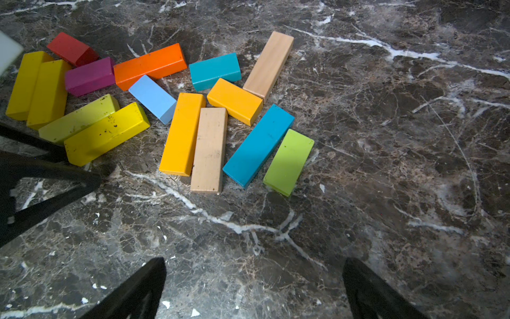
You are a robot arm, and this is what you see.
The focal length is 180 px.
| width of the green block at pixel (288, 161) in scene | 30mm |
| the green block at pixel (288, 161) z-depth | 182mm |
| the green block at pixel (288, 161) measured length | 62mm |
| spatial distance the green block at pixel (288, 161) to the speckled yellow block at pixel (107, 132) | 206mm |
